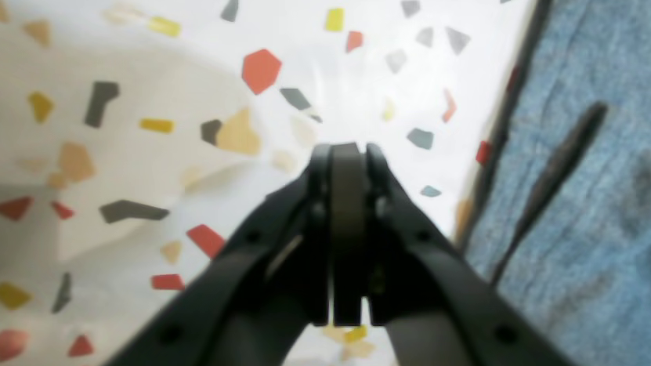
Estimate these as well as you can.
deeper of point (x=564, y=6) and point (x=120, y=16)	point (x=564, y=6)
farther object (point (x=282, y=248) | point (x=459, y=60))	point (x=459, y=60)
point (x=470, y=89) depth from viewpoint (millimeters)	155
point (x=482, y=245) depth from viewpoint (millimeters)	158
point (x=262, y=108) depth estimate (millimeters)	144
